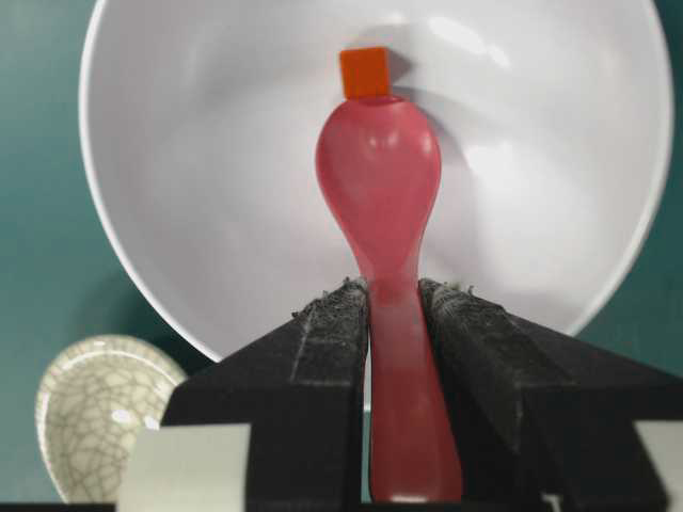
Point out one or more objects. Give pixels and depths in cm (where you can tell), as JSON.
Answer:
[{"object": "spoon", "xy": [381, 181]}, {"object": "block", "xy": [364, 72], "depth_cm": 20.2}]

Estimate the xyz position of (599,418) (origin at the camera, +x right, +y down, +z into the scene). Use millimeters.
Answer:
(29, 17, 77)

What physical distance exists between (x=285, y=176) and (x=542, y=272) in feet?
0.292

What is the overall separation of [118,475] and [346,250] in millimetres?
126

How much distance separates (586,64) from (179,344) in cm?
17.0

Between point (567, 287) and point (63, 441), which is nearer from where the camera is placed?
point (567, 287)

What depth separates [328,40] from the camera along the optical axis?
0.733 ft

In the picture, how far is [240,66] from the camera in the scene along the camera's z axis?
0.219 metres

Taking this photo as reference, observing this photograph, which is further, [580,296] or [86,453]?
[86,453]

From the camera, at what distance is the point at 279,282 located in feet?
0.725

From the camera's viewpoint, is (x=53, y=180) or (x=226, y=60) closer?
(x=226, y=60)

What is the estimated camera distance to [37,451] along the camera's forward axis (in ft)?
0.908

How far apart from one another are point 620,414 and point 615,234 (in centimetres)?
11.3

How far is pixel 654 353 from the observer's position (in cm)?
24.8

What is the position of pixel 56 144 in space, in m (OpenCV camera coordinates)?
(-0.102, -0.044, 0.251)

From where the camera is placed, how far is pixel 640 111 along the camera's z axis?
175mm

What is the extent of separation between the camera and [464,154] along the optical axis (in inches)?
8.94

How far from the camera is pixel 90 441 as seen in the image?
26.0cm
